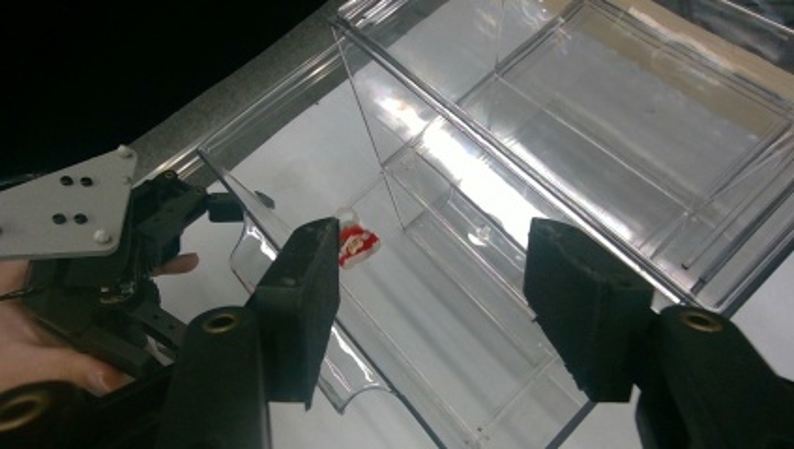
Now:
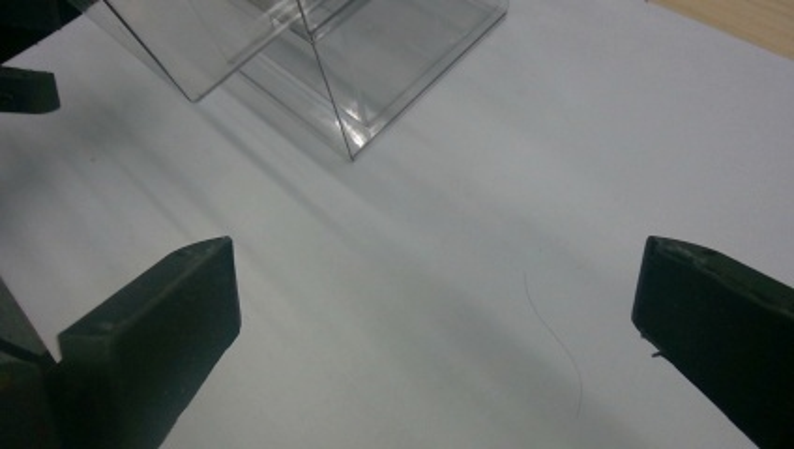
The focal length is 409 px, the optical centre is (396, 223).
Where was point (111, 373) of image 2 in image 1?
on the gripper
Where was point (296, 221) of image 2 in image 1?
[482, 430]
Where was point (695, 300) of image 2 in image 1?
on the gripper
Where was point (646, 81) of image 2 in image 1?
out of view
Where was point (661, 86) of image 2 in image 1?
out of view
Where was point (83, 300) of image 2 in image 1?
out of view
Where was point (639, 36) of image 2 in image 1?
out of view
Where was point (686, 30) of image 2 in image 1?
out of view
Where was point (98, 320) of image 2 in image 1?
on the gripper
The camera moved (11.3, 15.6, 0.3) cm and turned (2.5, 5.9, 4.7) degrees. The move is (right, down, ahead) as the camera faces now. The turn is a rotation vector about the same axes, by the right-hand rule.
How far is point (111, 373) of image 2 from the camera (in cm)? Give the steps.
Match in image 1: it moves with the camera, so can't triangulate
Depth ≈ 5.4 cm
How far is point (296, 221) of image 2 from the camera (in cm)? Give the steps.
Match in image 1: (482, 430)
Lens distortion: small
With the camera's turn undone = (482, 430) rotated by (-2.5, -5.9, -4.7) degrees = (458, 443)
Shift in y = 443 - 221 = 222 px
Pixels from centre = 443 - 223 = 220 px
Depth = (focal length * move down - pixels from centre * move ahead) / shift = (409 * 15.6 - 220 * 0.3) / 222 = (6380.4 - 66) / 222 = 6314.4 / 222 = 28.4 cm
